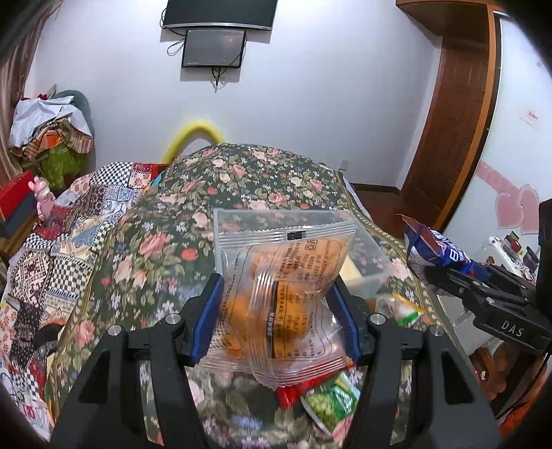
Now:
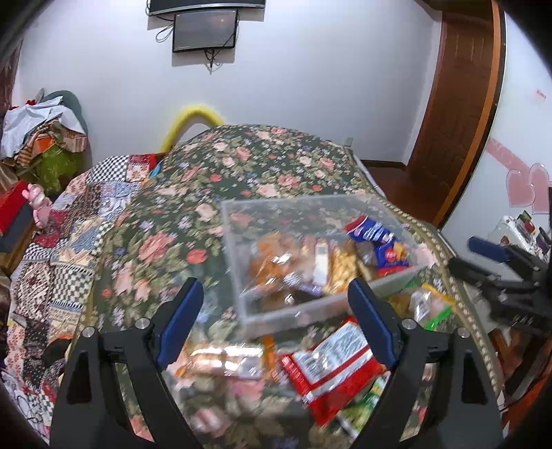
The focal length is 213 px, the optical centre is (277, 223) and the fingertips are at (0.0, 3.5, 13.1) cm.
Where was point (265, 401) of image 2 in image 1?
[235, 381]
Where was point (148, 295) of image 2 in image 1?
[144, 283]
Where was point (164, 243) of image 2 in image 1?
[162, 241]
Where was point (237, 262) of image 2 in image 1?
[224, 261]
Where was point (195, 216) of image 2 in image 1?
[191, 222]
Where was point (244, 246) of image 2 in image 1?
[231, 249]
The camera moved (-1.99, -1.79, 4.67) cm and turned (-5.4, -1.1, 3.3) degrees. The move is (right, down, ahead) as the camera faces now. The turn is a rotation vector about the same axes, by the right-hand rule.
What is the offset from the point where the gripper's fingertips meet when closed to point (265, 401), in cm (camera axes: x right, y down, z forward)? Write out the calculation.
In image 1: (235, 381)
Lens distortion: too large to triangulate
Depth by eye ≈ 15.9 cm
Right of the camera ≈ -1.2 cm
Down from the camera ≈ 18.1 cm
From the fingertips = (right, down, depth) − fingertips = (-1.2, 18.1, 15.9) − (0.0, 3.5, 13.1) = (-1.2, 14.6, 2.8) cm
Between the fingers? no
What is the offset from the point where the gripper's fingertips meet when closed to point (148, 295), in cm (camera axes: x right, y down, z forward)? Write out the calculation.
In image 1: (144, 283)
Lens distortion: noticeable, but triangulation still works here
With the camera's turn undone = (144, 283) rotated by (5.4, 1.1, -3.3) degrees = (156, 268)
Shift in y = 268 − 295 = -27 px
Pixels from centre = 268 − 223 = 45 px
Depth = (focal length × move down − pixels from centre × move ahead) ÷ shift = (213 × (-1.79) − 45 × 4.67) ÷ (-27) = (-381.27 − 210.15) ÷ (-27) = -591.42 ÷ (-27) = 21.9 cm
Right of the camera ≈ -16.1 cm
Down from the camera ≈ 9.0 cm
From the fingertips = (right, down, depth) − fingertips = (-16.1, 9.0, 21.9) − (0.0, 3.5, 13.1) = (-16.1, 5.5, 8.8) cm
Between the fingers? no
